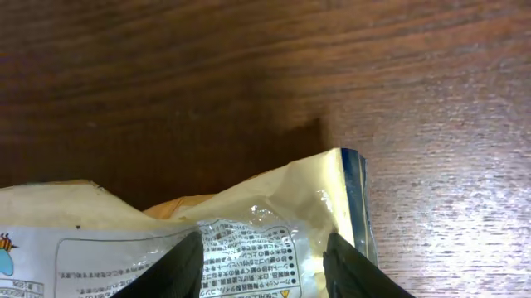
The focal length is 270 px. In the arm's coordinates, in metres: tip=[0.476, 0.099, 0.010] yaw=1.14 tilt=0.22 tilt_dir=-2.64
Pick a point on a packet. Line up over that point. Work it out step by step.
Packet: at (81, 243)
Where the gripper would land: (262, 245)
Error right in the picture ≈ -0.066 m
Error up in the picture ≈ -0.002 m
Picture right, in the arm's axes = (cos(yaw), sin(yaw)) = (cos(1.14), sin(1.14)) = (0.418, 0.909)
Picture up, in the arm's axes = (-sin(yaw), cos(yaw)) = (-0.909, 0.418)
Move = error right * picture right + error up * picture up = -0.066 * (0.418, 0.909) + (-0.002) * (-0.909, 0.418) = (-0.026, -0.061) m
Goal = tip + move = (0.476, 0.099) + (-0.026, -0.061) = (0.450, 0.038) m
Length of the move = sqrt((-0.026)^2 + (-0.061)^2) = 0.066 m
Already lined up (within 0.02 m)? 0.066 >= 0.02, so no
